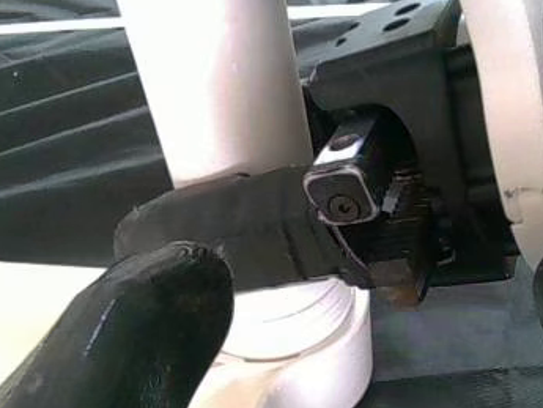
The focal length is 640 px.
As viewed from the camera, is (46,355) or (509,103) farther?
(509,103)

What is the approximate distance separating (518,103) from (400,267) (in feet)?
0.113

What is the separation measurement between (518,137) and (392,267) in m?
0.031

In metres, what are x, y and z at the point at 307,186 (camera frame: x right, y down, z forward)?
(0.007, -0.003, 0.113)

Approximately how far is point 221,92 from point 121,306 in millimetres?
85

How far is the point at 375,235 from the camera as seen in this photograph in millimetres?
118

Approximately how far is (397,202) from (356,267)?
0.015m

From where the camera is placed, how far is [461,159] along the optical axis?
112 millimetres

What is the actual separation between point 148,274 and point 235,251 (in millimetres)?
55

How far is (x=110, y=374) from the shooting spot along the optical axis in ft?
0.218

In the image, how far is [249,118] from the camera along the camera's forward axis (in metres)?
0.152

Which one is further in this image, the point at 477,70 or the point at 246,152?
the point at 246,152

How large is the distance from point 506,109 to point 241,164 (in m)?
0.070

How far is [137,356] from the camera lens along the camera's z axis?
2.80 inches

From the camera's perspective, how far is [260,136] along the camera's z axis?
0.504 ft

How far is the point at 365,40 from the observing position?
125 mm

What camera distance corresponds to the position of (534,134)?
0.099m

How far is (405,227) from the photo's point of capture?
0.116 metres

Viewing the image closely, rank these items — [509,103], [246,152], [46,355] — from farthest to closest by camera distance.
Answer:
[246,152] > [509,103] > [46,355]

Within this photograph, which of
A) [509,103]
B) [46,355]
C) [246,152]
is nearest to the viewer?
[46,355]

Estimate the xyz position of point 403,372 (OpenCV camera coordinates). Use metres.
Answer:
(0.057, 0.073, 0.269)

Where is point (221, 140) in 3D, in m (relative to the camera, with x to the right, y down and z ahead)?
(-0.012, -0.015, 0.153)
